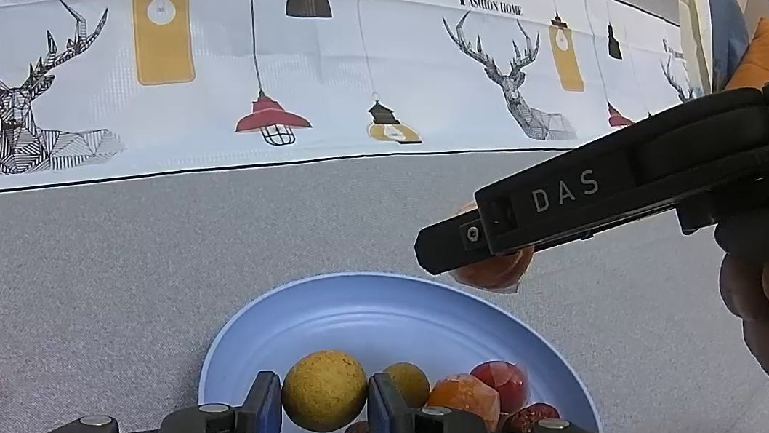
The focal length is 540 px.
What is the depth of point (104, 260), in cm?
33.5
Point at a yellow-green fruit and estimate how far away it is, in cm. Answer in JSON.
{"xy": [325, 390], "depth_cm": 13.9}
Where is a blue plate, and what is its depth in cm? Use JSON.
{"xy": [381, 318], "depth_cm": 31.7}
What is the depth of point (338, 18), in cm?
58.7
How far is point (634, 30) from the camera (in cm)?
87.6
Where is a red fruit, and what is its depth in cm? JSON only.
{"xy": [498, 373], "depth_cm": 26.3}
